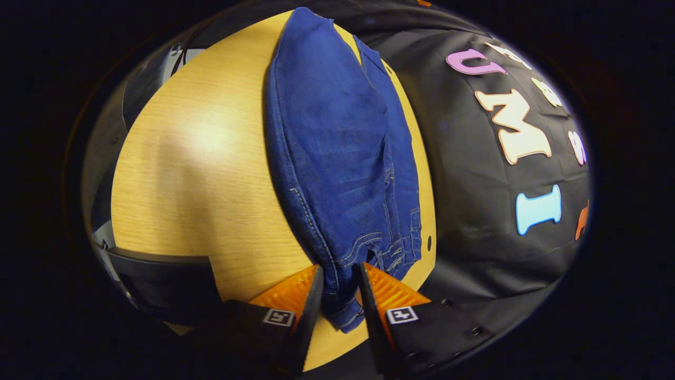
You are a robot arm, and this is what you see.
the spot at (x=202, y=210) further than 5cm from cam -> yes
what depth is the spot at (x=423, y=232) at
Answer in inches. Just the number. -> 16.5
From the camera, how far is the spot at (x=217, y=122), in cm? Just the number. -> 8.2
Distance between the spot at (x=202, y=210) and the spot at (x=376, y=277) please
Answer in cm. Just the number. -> 13.0
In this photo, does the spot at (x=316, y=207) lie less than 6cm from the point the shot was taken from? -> no
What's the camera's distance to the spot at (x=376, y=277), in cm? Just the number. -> 11.2
